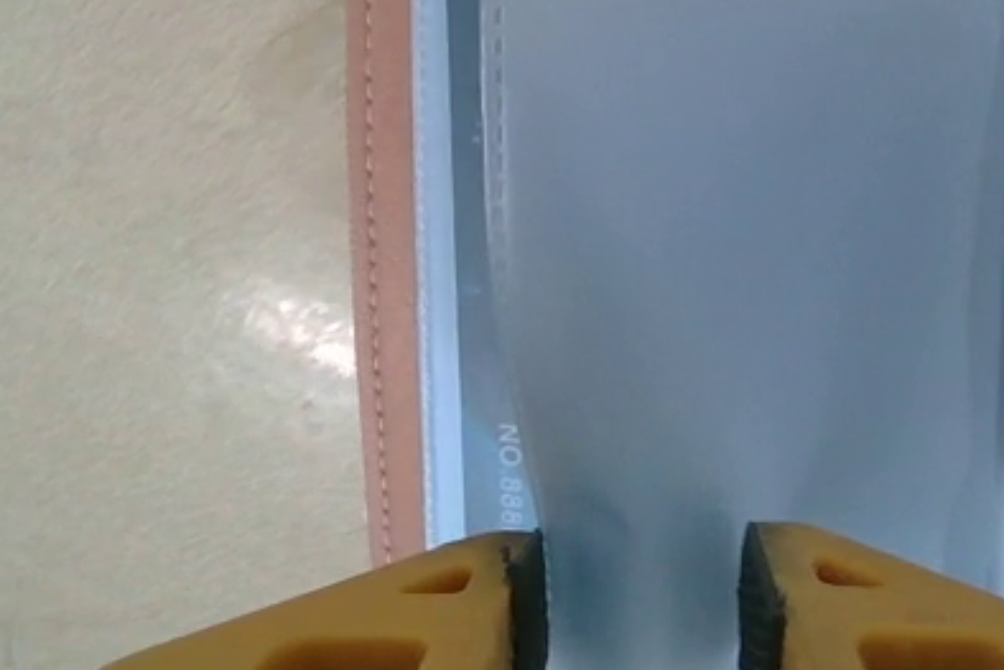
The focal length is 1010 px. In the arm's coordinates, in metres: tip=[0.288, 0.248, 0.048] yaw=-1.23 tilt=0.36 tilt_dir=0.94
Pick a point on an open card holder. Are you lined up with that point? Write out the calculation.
Open card holder: pixel (378, 243)
Spot straight below the gripper: (658, 543)
Gap right in the picture ~ -0.044 m
Gap up in the picture ~ 0.022 m
Picture right, in the arm's axes = (cos(yaw), sin(yaw)) = (cos(-1.23), sin(-1.23)) = (0.334, -0.942)
Picture up, in the arm's axes = (-sin(yaw), cos(yaw)) = (0.942, 0.334)
Move = gap right * picture right + gap up * picture up = -0.044 * (0.334, -0.942) + 0.022 * (0.942, 0.334) = (0.006, 0.049) m
New position = tip + move = (0.288, 0.248) + (0.006, 0.049) = (0.294, 0.297) m
Length of the move = sqrt(0.006**2 + 0.049**2) = 0.049 m
Lined up (within 0.02 m)? 0.049 >= 0.02, so no
